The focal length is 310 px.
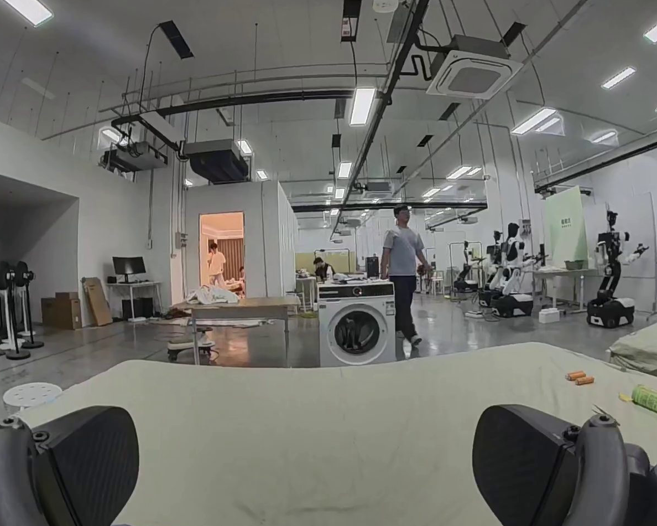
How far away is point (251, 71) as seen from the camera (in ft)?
19.390

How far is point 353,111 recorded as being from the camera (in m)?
4.621

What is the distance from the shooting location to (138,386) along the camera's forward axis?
94.3 cm

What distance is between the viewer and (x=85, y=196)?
14.791ft

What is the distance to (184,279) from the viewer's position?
23.182 feet

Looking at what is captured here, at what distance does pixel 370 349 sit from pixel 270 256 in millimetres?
5114

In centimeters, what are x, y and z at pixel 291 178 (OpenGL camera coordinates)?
(-108.8, 255.5, -914.2)

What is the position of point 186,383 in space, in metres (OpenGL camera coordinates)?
(-0.520, -0.451, -1.027)

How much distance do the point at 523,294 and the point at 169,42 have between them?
7.881 m

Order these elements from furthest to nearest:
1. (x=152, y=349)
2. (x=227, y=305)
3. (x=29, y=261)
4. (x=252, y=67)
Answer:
(x=252, y=67) → (x=29, y=261) → (x=152, y=349) → (x=227, y=305)

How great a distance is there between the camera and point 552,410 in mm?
665

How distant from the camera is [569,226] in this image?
178.78 inches

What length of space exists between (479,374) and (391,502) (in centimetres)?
74.6

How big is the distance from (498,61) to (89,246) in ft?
23.032

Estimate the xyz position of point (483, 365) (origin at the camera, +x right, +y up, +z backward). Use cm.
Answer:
(62.2, -40.9, -112.2)

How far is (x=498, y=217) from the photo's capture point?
684.2 centimetres

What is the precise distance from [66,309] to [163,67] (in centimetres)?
521.6

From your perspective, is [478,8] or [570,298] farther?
[570,298]

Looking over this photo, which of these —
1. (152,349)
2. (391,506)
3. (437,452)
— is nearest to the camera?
(391,506)

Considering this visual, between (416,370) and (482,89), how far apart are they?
407.8cm

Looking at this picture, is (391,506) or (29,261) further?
(29,261)

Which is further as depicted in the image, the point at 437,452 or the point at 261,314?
the point at 261,314

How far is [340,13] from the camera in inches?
172.00
